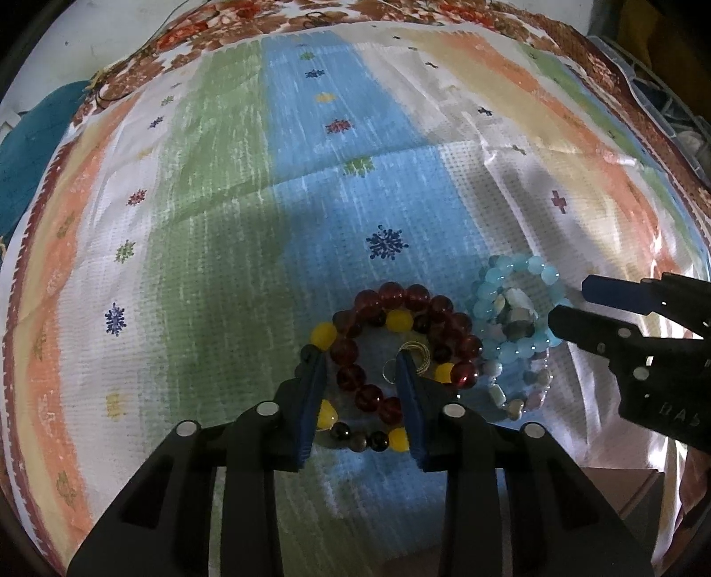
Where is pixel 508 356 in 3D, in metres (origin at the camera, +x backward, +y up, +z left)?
(-0.127, -0.033, -0.078)

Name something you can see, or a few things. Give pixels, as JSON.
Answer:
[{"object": "gold ring", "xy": [416, 355]}]

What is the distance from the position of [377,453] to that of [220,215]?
16.9 cm

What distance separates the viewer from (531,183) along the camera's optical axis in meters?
0.17

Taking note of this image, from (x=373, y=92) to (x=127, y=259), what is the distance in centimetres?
25.7

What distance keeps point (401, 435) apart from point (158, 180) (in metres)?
0.26

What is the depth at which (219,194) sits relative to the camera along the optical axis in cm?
16.6

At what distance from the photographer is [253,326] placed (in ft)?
0.45

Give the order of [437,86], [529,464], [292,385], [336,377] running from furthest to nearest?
1. [437,86]
2. [336,377]
3. [292,385]
4. [529,464]

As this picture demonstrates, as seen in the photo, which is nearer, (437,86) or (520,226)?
(520,226)

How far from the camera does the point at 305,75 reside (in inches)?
8.80

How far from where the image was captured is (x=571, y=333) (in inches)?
4.10

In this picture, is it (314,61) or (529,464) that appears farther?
(314,61)

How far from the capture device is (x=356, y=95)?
0.21 meters

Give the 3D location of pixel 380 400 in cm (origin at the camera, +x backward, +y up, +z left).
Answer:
(-11.9, -4.9, -0.9)

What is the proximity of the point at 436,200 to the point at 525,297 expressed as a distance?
0.265 ft

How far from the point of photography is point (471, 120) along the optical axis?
193 millimetres

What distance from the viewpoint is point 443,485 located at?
106 mm
